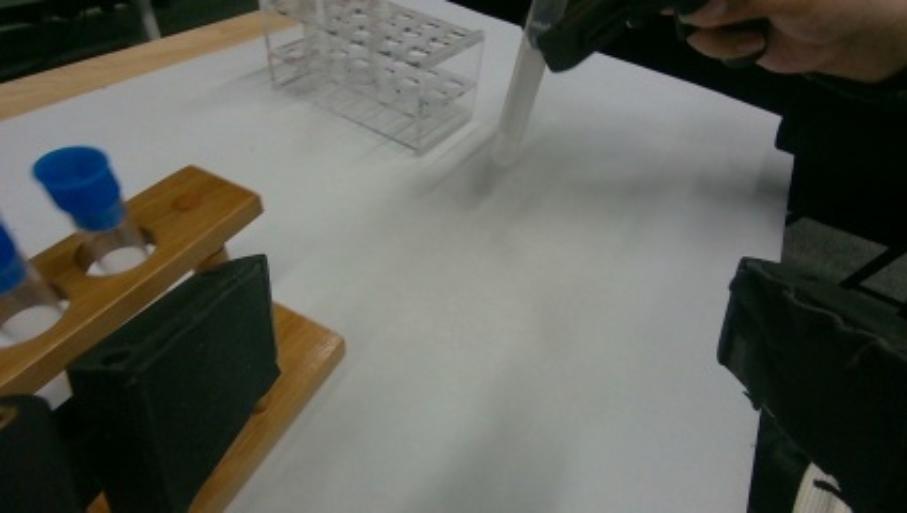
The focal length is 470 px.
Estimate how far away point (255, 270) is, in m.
0.079
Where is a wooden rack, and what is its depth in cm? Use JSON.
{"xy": [193, 210], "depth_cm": 16.3}
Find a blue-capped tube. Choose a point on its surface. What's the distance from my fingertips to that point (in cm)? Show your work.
Where the fingertips would meet: at (493, 287), depth ~ 11.4 cm
Blue-capped tube: at (73, 174), depth ~ 11.8 cm
Forward = object depth - fingertip depth = 11.8 - 11.4 = 0.4 cm
Right of the fingertips ~ -10.7 cm
Down from the fingertips ~ -2.9 cm
Straight-line distance = sqrt(forward**2 + right**2 + down**2) = sqrt(0.4**2 + (-10.7)**2 + (-2.9)**2) = 11.1 cm
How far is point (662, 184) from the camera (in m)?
0.363
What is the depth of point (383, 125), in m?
0.372
